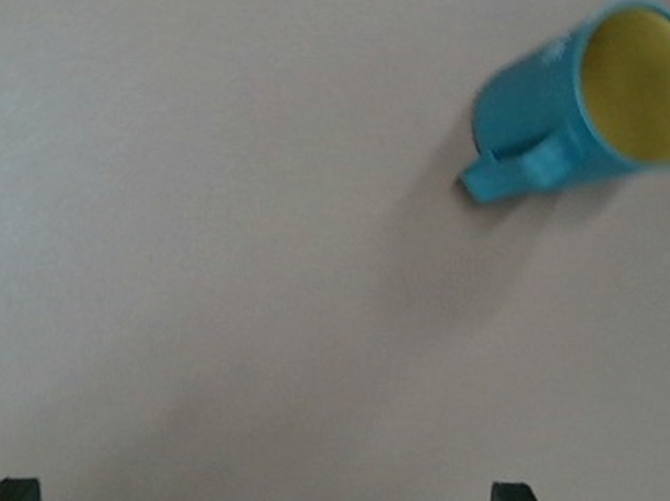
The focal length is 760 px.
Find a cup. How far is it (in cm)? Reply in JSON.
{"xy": [614, 99], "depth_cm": 39.4}
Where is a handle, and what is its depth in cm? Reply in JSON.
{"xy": [496, 177], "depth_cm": 37.4}
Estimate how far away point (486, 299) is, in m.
0.414
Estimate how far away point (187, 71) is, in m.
0.373
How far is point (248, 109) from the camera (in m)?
0.382
